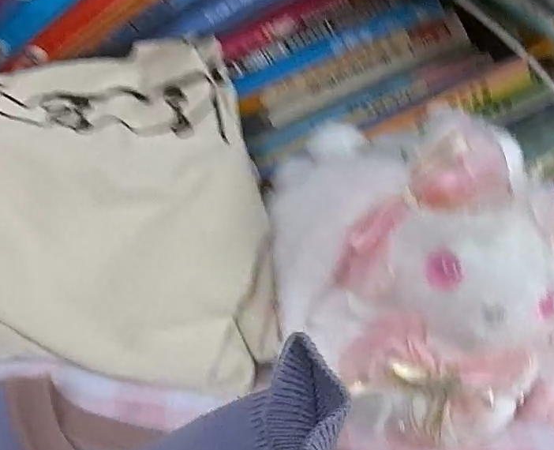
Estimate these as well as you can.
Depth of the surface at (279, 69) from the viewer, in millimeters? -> around 368 mm
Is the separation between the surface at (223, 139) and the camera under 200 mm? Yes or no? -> no
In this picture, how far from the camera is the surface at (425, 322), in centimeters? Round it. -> around 29 cm
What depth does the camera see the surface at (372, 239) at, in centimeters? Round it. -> around 28 cm
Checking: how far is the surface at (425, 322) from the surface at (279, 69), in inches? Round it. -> around 7 in
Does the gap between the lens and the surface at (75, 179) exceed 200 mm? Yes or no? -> yes
